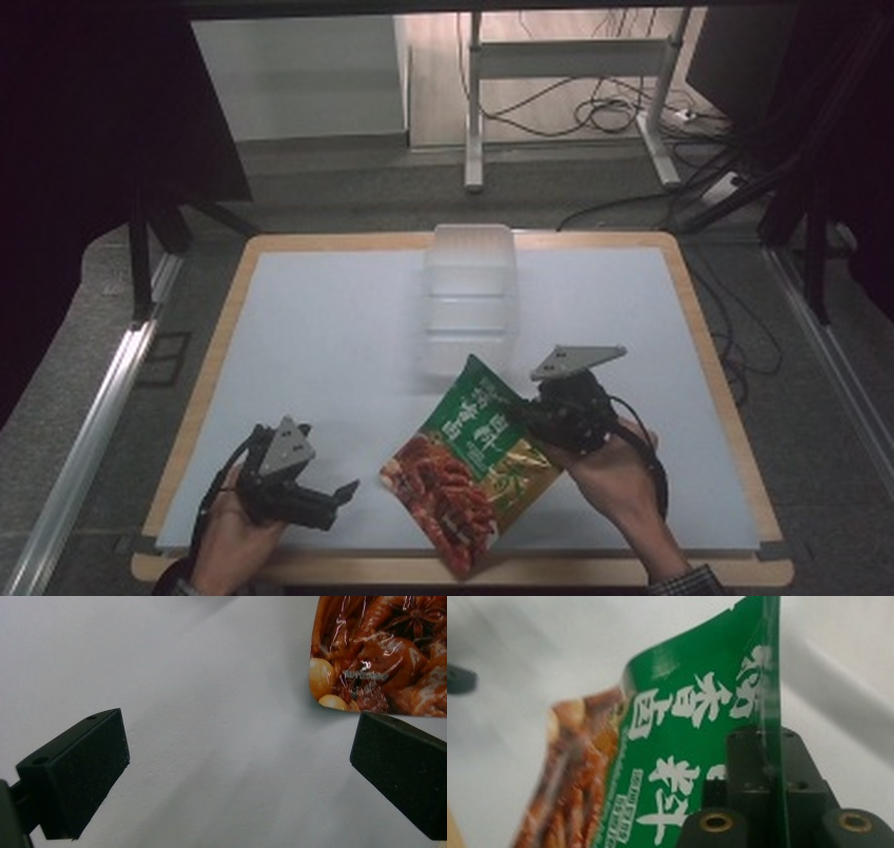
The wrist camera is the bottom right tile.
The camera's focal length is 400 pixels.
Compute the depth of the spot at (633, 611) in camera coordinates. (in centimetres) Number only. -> 32.6
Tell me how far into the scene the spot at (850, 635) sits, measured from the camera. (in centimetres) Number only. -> 22.0
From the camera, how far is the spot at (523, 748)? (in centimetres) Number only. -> 27.5
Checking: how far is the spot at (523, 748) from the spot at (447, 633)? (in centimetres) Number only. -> 14.8
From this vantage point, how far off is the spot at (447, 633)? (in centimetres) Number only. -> 35.6
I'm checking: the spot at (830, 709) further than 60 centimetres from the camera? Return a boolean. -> False
